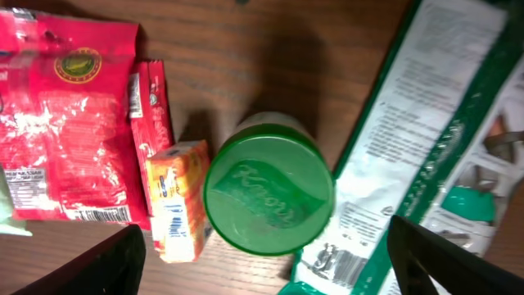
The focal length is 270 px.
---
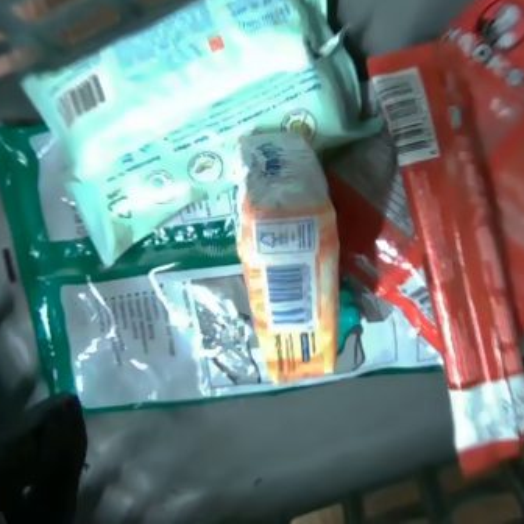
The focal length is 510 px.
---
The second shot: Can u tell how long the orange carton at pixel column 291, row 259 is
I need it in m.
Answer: 0.087 m.
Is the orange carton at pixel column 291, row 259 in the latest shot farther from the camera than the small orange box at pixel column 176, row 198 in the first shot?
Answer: No.
